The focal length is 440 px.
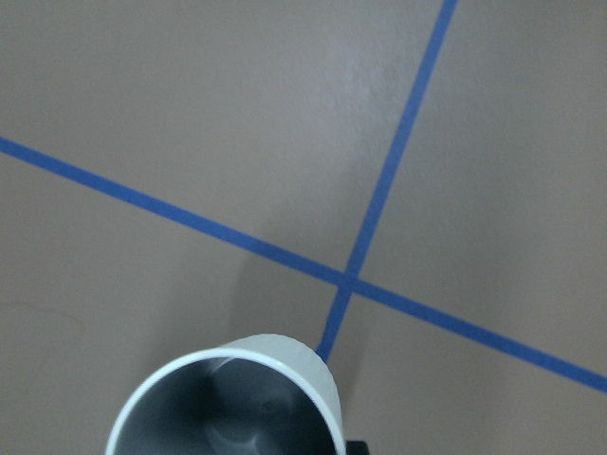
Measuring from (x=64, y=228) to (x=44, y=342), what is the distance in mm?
76

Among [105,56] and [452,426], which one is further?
[105,56]

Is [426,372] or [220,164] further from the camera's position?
[220,164]

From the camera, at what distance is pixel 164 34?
0.326 m

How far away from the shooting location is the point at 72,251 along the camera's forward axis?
0.973 ft

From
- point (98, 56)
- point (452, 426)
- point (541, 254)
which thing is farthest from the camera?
point (98, 56)

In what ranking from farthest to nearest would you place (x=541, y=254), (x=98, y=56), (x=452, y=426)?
1. (x=98, y=56)
2. (x=541, y=254)
3. (x=452, y=426)

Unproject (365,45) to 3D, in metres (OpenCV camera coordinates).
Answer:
(0.045, -0.135, 0.327)

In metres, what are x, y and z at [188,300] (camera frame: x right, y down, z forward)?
(-0.078, 0.050, 0.292)

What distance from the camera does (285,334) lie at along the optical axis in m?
0.290

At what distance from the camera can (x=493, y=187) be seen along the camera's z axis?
0.310 metres

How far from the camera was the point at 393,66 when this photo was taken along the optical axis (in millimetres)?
324

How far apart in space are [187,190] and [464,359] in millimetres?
219

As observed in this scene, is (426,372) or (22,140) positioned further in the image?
(22,140)

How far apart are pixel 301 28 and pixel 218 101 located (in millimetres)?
84

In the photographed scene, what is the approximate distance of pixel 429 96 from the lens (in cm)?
32.0

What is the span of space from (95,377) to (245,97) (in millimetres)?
216

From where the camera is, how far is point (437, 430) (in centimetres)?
28.0

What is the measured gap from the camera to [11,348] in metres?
0.285

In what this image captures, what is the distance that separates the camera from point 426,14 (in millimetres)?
332

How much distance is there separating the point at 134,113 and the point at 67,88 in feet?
0.173

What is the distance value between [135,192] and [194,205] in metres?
0.042

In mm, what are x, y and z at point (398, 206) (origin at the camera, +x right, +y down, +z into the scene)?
(66, -14, 306)
